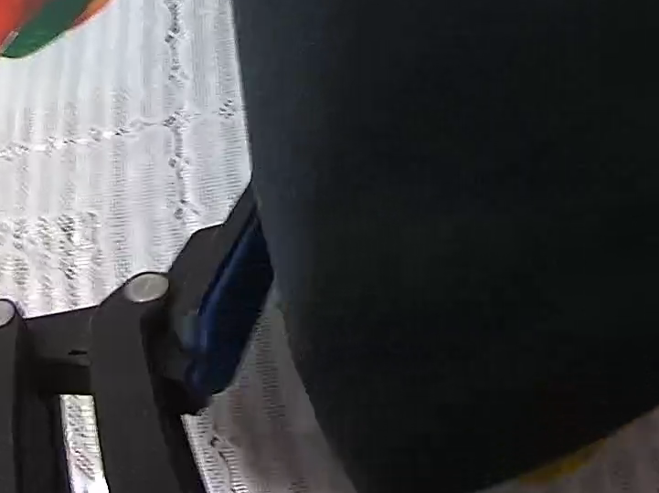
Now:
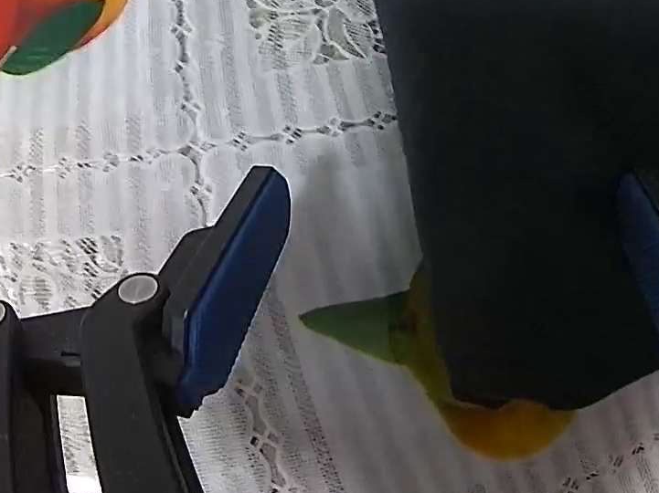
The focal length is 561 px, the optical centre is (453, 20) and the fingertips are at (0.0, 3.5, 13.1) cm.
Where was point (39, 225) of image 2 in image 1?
[23, 202]
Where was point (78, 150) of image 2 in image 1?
[65, 127]
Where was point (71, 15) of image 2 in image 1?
out of view
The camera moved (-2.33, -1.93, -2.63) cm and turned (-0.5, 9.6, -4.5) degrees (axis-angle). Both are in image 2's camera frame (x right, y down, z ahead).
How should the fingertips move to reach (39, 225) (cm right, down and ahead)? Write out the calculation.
Same point in image 1: (23, 202)
Lens distortion: too large to triangulate
Depth by eye ~ 12.4 cm
Right of the camera ~ -12.2 cm
Down from the camera ~ 6.1 cm
Offset = (right, down, depth) - fingertips = (-12.2, 6.1, 12.4) - (0.0, 3.5, 13.1) = (-12.2, 2.6, -0.7) cm
Between the fingers? no
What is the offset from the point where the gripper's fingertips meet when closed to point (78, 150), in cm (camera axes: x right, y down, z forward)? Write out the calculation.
Same point in image 1: (65, 127)
Lens distortion: too large to triangulate
Depth by eye ~ 14.1 cm
Right of the camera ~ -11.5 cm
Down from the camera ~ 4.0 cm
Offset = (right, down, depth) - fingertips = (-11.5, 4.0, 14.1) - (0.0, 3.5, 13.1) = (-11.5, 0.5, 1.0) cm
Between the fingers? no
